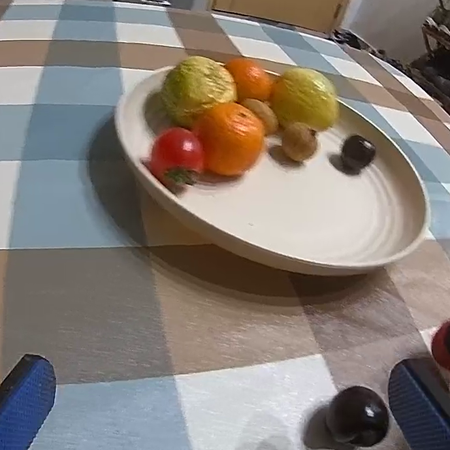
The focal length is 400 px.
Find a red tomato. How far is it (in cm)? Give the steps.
Position in the image: (175, 162)
Opposite edges: (176, 127), (176, 185)
Span in the image = 185 − 127 = 58 px
Actual span ≈ 3.4 cm
Depth = focal length × actual span / span in the image = 400 × 3.4 / 58 = 23.4 cm
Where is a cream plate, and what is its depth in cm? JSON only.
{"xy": [302, 218], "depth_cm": 24.5}
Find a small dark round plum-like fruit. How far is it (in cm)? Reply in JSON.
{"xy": [356, 415], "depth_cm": 15.1}
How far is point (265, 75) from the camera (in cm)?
30.6
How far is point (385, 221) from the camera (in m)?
0.270
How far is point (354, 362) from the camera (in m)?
0.190
